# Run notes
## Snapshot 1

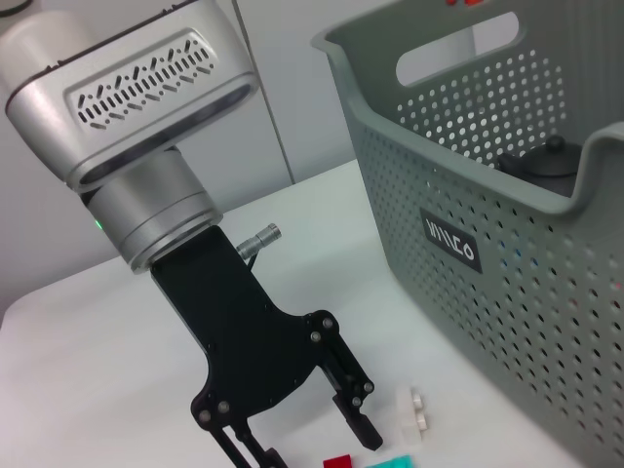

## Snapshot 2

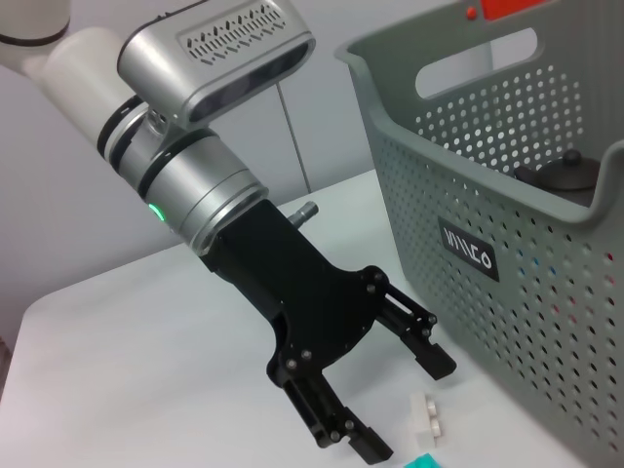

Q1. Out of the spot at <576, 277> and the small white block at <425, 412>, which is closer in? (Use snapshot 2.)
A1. The spot at <576, 277>.

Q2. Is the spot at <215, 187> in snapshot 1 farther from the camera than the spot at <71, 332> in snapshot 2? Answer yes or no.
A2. Yes.

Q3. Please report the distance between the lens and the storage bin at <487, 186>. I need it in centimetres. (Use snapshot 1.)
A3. 24.4 cm.

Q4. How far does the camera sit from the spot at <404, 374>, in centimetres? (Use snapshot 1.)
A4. 38.7 cm.

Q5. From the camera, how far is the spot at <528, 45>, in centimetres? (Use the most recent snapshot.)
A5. 72.7 cm.

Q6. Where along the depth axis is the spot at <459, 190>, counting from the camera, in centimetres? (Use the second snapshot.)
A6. 30.2 cm.

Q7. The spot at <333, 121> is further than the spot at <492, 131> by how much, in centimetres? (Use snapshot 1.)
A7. 20.3 cm.

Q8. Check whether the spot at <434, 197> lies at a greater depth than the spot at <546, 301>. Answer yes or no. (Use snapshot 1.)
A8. Yes.

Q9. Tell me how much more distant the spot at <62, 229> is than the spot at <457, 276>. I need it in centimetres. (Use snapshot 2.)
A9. 31.2 cm.

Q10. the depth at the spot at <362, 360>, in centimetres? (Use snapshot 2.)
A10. 42.5 cm.

